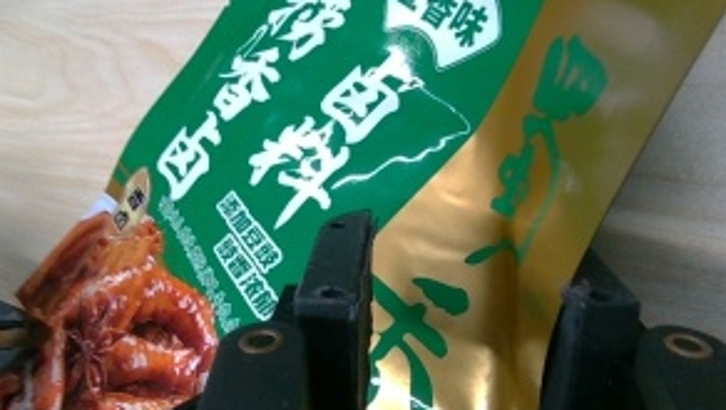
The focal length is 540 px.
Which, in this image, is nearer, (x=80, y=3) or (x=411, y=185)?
(x=411, y=185)

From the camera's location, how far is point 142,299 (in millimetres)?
150

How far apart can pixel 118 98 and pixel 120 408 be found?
11.8 cm

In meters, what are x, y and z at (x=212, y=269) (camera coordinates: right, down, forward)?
(-0.038, 0.017, 0.140)

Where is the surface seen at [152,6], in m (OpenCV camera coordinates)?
(-0.080, -0.077, 0.212)

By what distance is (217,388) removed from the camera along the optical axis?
6.2cm

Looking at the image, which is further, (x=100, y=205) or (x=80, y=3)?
(x=80, y=3)

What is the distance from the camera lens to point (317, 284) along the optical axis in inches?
2.98

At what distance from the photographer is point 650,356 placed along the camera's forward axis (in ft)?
0.211

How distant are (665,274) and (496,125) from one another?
4.2 cm

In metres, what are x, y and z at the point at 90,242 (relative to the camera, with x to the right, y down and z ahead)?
(-0.086, 0.012, 0.174)

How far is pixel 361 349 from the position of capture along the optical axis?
7.7 centimetres

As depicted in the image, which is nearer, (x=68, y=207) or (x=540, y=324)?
(x=540, y=324)

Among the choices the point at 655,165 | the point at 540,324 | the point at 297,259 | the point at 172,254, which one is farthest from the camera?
the point at 172,254

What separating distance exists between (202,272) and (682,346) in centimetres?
11.1

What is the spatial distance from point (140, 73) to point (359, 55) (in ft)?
0.340

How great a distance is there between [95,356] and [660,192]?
14.8 cm

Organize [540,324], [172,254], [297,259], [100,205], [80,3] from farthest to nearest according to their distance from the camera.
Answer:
[80,3], [100,205], [172,254], [297,259], [540,324]

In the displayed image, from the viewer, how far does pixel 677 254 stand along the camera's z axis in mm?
95

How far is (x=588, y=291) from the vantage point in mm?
72

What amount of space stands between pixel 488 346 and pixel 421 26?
0.254 feet

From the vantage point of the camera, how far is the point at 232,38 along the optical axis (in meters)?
0.170

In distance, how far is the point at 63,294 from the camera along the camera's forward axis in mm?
171
